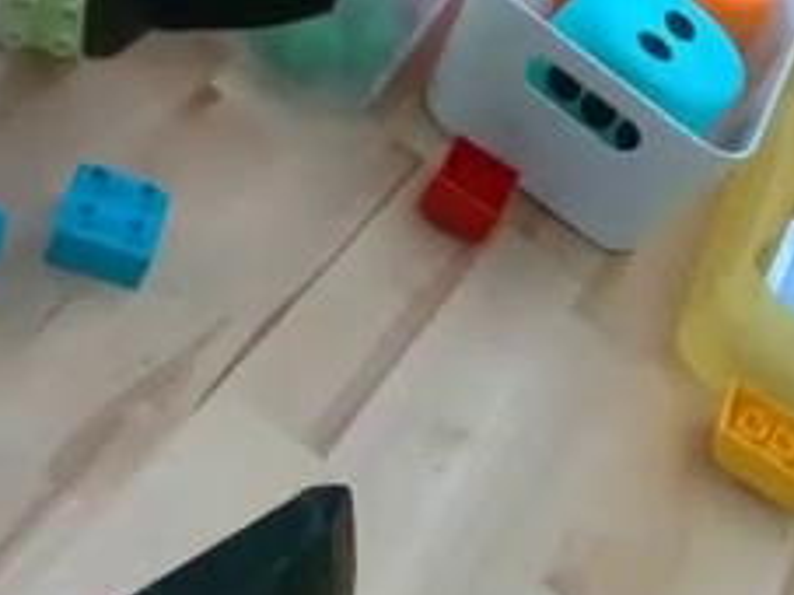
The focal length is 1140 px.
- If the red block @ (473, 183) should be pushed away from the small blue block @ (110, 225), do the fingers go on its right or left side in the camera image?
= left
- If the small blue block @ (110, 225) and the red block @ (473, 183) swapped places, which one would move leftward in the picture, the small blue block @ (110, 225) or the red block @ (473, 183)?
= the red block
